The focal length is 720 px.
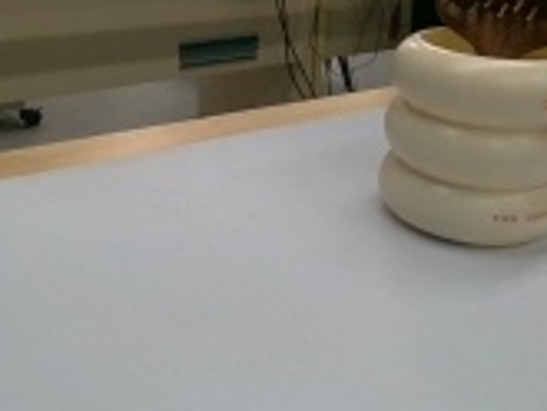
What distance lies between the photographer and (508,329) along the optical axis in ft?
1.044

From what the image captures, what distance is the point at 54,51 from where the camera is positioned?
1464 mm

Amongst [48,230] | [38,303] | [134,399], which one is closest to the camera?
[134,399]

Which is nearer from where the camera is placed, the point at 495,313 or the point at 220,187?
the point at 495,313

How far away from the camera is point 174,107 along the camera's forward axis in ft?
6.149

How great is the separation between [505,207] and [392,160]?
65mm

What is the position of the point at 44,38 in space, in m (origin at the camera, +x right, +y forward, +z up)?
(-0.471, 1.440, 0.345)

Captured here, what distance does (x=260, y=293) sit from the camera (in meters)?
0.334

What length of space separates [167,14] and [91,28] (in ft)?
0.588

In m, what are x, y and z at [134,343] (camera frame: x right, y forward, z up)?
(-0.057, 0.295, -0.056)

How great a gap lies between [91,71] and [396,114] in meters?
1.255

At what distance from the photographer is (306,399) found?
27.2cm

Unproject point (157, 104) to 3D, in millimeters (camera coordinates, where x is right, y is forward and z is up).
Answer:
(-318, 1941, 277)

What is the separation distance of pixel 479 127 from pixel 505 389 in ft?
0.436

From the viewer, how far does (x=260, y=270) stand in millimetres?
352

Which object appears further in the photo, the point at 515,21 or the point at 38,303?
the point at 515,21

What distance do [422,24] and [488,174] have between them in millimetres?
1180

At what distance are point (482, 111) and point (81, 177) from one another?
0.781ft

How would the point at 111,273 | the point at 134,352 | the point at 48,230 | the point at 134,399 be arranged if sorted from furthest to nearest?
the point at 48,230 → the point at 111,273 → the point at 134,352 → the point at 134,399

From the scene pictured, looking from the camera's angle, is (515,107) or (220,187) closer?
(515,107)

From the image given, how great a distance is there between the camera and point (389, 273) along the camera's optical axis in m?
0.357

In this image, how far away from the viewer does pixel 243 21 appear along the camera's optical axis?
1.684m

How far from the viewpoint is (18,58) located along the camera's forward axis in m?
1.426
